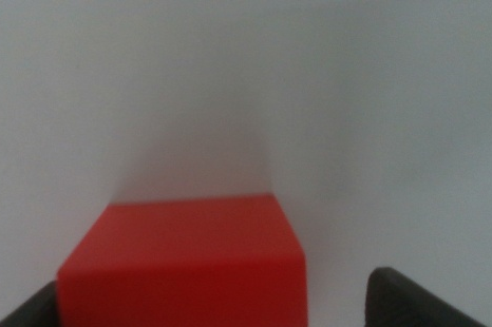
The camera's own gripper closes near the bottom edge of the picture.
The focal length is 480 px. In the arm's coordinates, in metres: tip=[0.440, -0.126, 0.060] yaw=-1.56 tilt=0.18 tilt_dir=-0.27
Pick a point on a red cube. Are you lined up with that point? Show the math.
Red cube: at (184, 285)
Going straight down, the gripper lands at: (225, 314)
Error right in the picture: about -0.009 m
Error up in the picture: about 0.015 m
Picture right, in the arm's axes = (cos(yaw), sin(yaw)) = (cos(-1.56), sin(-1.56)) = (0.011, -1.000)
Picture up, in the arm's axes = (-sin(yaw), cos(yaw)) = (1.000, 0.011)
Move = error right * picture right + error up * picture up = -0.009 * (0.011, -1.000) + 0.015 * (1.000, 0.011) = (0.015, 0.009) m
Goal = tip + move = (0.440, -0.126) + (0.015, 0.009) = (0.455, -0.117) m
Length of the move = sqrt(0.015^2 + 0.009^2) = 0.017 m
Lined up (within 0.02 m)? 0.017 < 0.02, so yes
